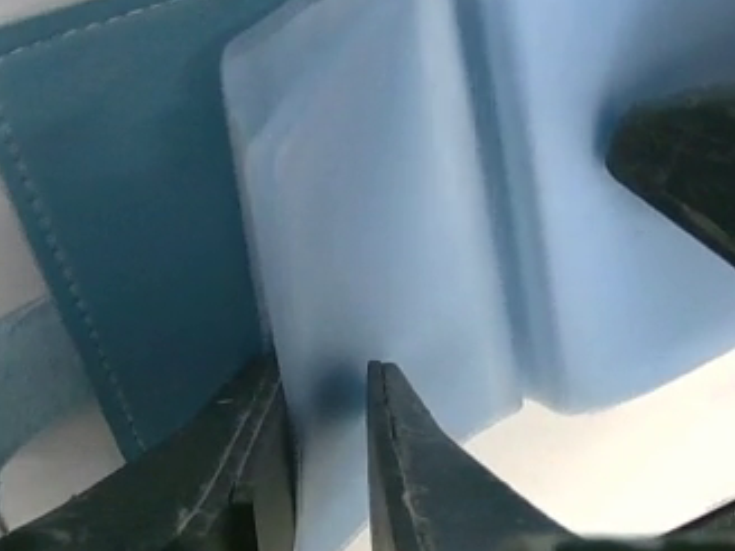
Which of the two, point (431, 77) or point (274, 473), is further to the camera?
point (431, 77)

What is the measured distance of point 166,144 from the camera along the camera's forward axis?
0.13 metres

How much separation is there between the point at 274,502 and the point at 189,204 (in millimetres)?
46

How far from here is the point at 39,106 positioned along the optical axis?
11.8 centimetres

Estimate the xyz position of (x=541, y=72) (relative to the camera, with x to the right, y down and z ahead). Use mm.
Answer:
(27, -32, 138)

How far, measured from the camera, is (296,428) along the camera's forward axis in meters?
0.14

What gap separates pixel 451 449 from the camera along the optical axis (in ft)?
0.33

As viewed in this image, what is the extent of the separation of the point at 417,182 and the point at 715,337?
0.08 meters

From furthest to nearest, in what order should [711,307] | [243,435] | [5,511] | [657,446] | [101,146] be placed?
1. [657,446]
2. [711,307]
3. [5,511]
4. [101,146]
5. [243,435]

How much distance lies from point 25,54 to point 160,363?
0.05 meters

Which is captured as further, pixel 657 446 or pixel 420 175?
pixel 657 446

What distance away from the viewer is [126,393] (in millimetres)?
140

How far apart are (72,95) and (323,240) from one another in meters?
0.04

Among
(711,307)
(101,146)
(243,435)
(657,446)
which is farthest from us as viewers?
(657,446)

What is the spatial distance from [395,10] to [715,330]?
0.10 meters

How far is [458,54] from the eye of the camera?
0.14 m

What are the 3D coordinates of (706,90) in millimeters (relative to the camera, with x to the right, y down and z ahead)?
(51, -28, 131)

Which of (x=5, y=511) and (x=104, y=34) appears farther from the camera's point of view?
(x=5, y=511)

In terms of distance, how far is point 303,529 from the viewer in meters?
0.15

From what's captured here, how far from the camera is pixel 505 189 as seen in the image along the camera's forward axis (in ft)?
0.50

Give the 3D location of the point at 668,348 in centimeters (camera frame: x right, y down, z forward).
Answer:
(6.0, 1.4, 17.5)

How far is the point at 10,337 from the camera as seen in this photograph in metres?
0.13

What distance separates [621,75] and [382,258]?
50 millimetres
